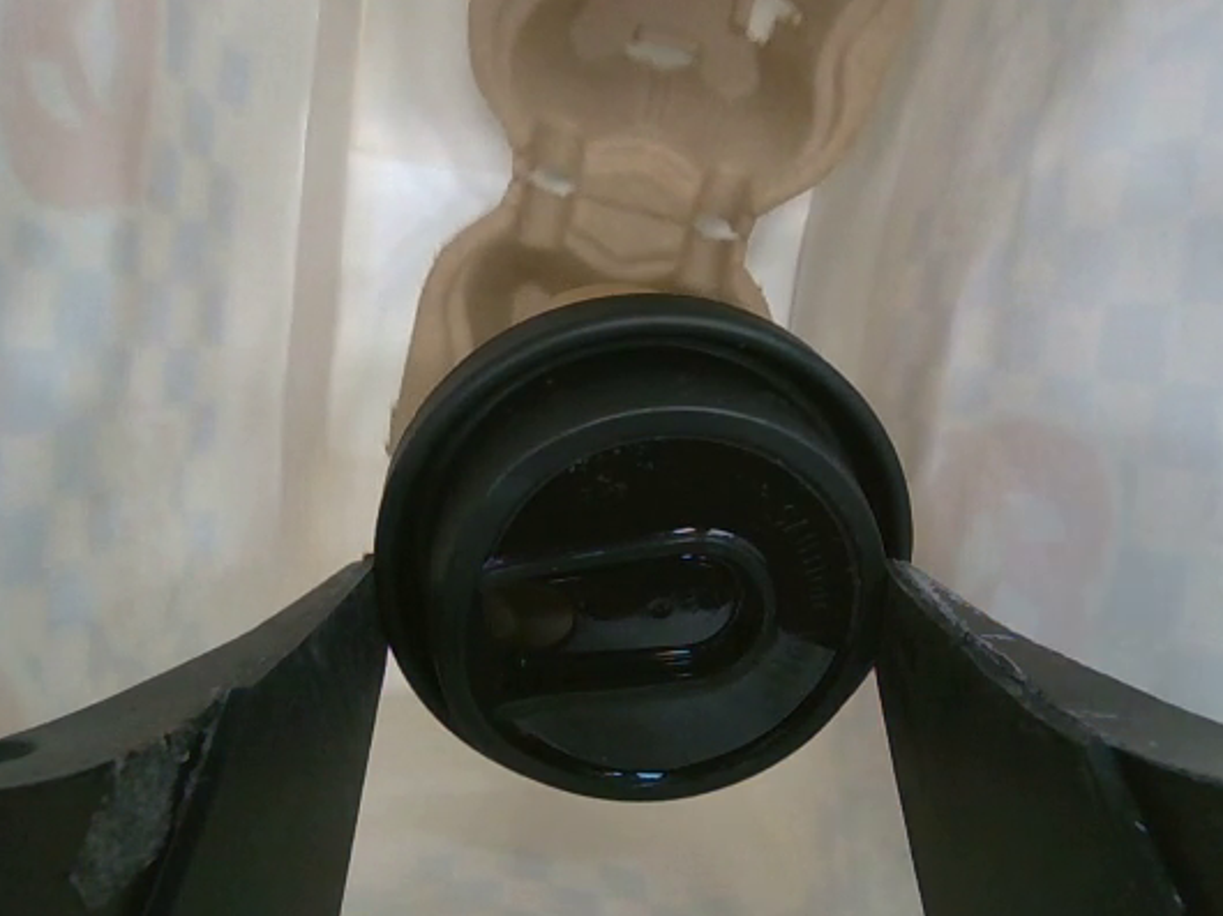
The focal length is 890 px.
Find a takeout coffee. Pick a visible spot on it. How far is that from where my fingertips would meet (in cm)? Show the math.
Where the fingertips would meet: at (637, 579), depth ~ 14.9 cm
Takeout coffee: at (642, 474), depth ~ 12.3 cm
Ahead = object depth - fingertip depth = 12.3 - 14.9 = -2.6 cm
Right of the fingertips ~ 0.1 cm
Down from the fingertips ~ -1.8 cm
Total distance = sqrt(ahead**2 + right**2 + down**2) = sqrt((-2.6)**2 + 0.1**2 + (-1.8)**2) = 3.2 cm
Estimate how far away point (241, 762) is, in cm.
9.1
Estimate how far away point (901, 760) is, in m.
0.133
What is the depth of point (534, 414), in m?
0.123
